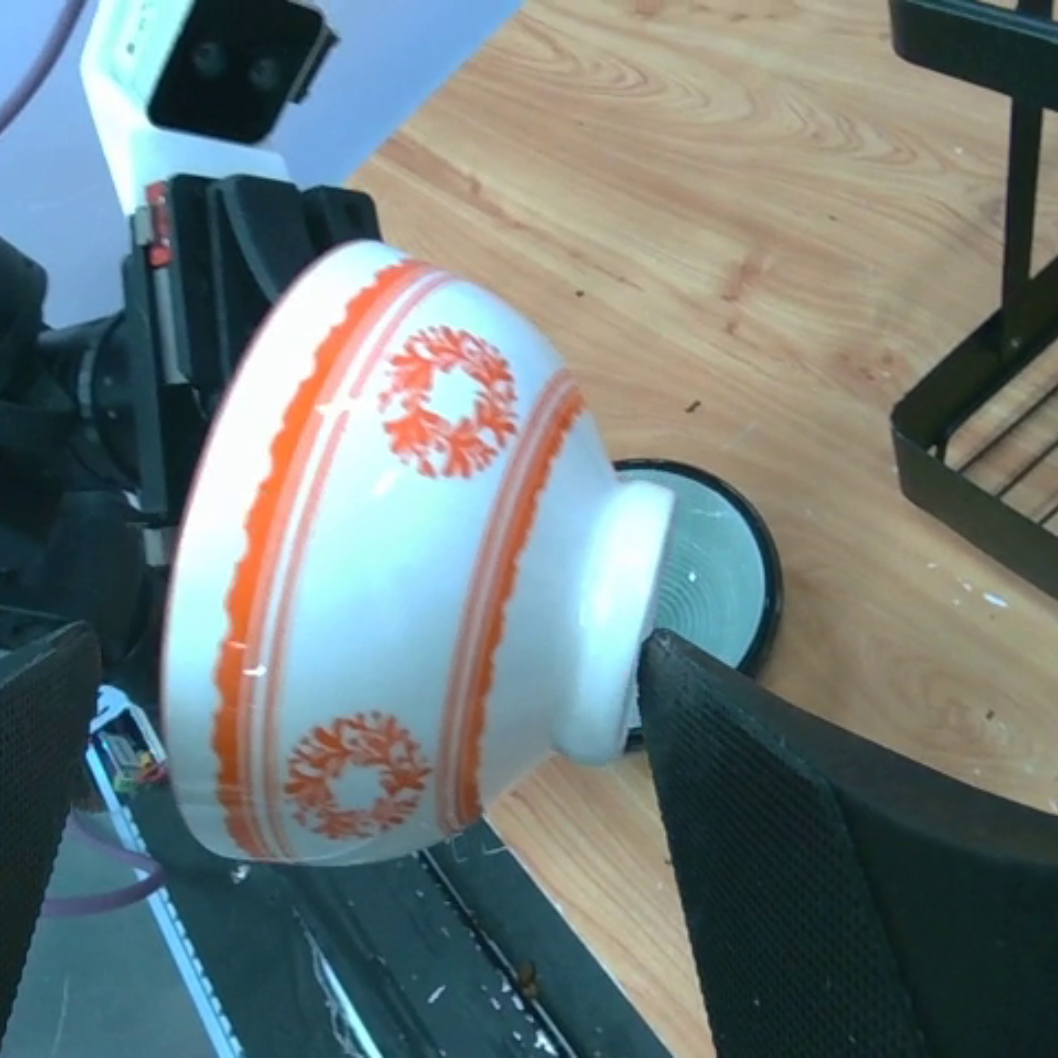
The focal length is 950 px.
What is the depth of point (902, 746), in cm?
36.0
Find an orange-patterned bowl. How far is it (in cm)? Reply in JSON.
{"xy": [422, 541], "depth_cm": 12.6}
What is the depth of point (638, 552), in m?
0.142
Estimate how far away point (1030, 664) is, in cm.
35.2
